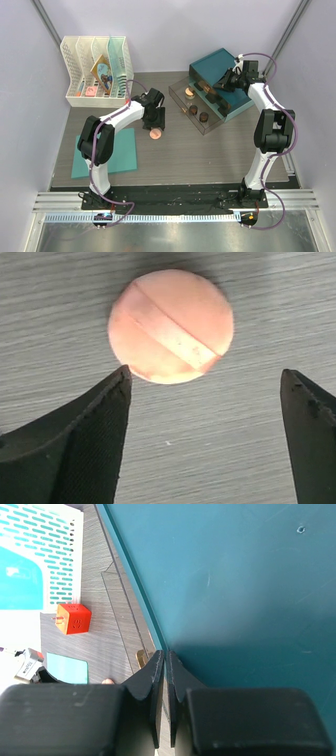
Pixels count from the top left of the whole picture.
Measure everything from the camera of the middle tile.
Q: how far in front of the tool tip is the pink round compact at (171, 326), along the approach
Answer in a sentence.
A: That'd be 2.7 centimetres.
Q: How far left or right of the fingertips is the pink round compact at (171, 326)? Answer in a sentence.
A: That's 1.7 centimetres to the left.
